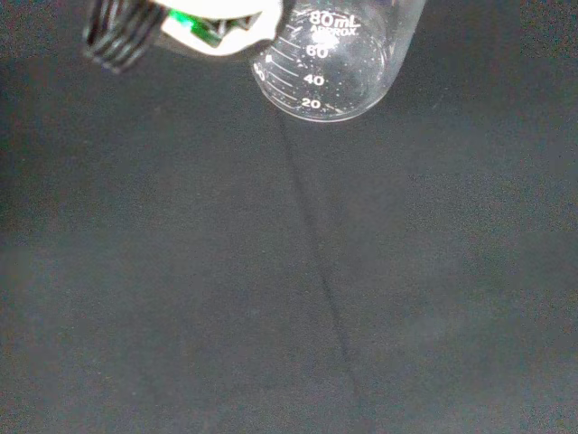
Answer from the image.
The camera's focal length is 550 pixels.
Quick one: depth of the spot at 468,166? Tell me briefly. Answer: Close to 369 millimeters.
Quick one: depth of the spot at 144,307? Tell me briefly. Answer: Close to 337 millimeters.
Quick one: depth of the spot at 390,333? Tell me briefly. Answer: Close to 340 millimeters.
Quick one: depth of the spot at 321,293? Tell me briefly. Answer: Close to 343 millimeters.
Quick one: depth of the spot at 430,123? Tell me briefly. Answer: Close to 376 millimeters.
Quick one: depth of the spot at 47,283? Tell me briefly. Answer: Close to 338 millimeters.
